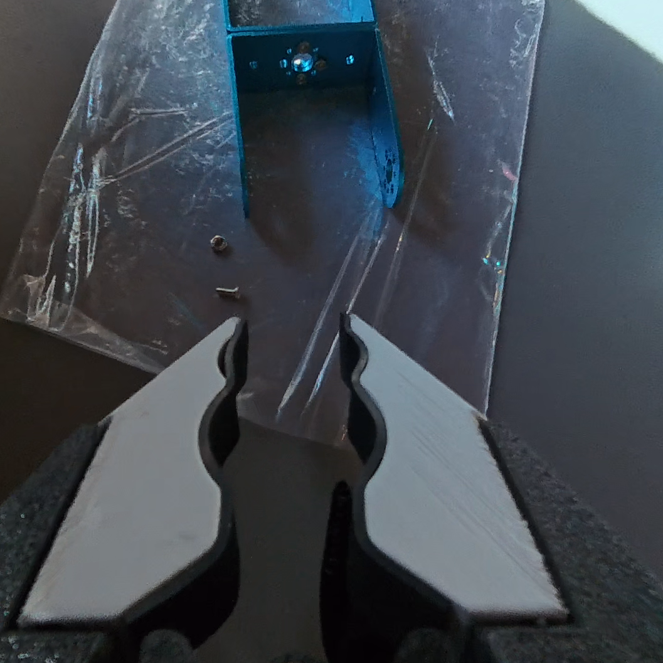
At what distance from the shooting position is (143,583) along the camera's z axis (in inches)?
2.45

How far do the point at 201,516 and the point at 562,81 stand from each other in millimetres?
237

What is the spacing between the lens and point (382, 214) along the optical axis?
19.9cm

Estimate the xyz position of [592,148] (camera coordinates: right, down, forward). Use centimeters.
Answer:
(10.5, -7.3, 22.1)

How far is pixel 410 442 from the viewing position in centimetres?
8.9

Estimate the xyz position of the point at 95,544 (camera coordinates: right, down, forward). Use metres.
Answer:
(-0.034, 0.030, 0.067)

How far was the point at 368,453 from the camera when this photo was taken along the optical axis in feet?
0.341

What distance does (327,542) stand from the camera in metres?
0.155

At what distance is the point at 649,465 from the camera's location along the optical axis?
0.177 m

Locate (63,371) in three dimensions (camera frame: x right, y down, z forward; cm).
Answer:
(-9.1, 1.4, 16.3)

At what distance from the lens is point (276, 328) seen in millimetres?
178

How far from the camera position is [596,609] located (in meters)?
0.063

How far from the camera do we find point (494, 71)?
22.9 centimetres
